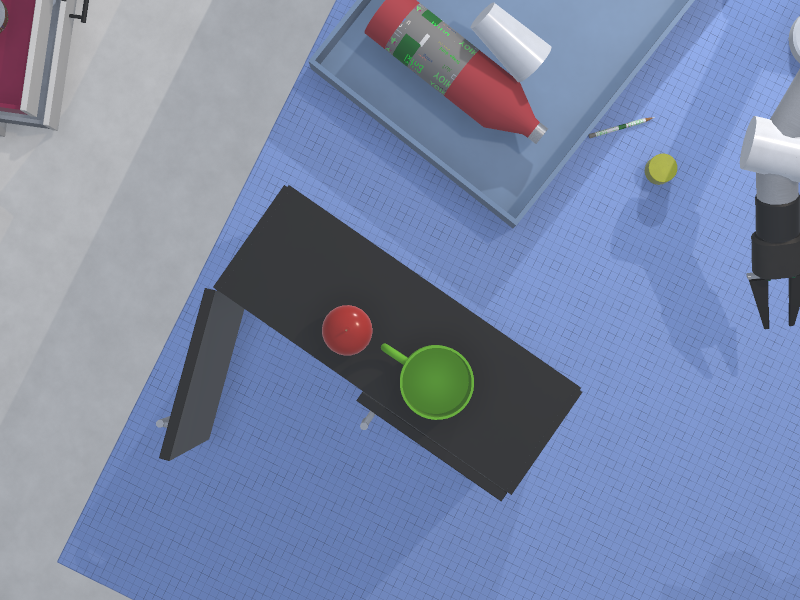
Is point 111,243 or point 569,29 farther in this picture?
point 111,243

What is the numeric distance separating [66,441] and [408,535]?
44.69 inches

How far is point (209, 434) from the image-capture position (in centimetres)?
251.3

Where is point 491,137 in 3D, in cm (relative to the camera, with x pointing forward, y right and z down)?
(253.9, 14.2, -25.2)

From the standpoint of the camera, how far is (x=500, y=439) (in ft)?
6.869

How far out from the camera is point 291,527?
2.530m

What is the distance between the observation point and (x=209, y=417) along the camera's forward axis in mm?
2446

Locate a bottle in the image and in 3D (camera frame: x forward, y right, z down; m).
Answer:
[454, 67], at (2.454, 0.082, -0.348)

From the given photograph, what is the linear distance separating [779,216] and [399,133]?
58.5 centimetres

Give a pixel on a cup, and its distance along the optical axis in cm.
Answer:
(510,41), 242.4 cm

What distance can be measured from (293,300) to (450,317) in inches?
7.96

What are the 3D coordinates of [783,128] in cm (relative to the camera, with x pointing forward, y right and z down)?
(218.6, 51.2, -22.9)

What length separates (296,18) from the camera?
3.432 m

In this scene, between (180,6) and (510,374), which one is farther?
(180,6)

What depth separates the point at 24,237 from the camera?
3.423 meters

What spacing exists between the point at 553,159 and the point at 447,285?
0.838ft

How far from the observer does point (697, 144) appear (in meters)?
2.542

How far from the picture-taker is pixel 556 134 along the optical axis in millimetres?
2539

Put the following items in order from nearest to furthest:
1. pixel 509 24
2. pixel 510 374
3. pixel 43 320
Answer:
pixel 510 374, pixel 509 24, pixel 43 320
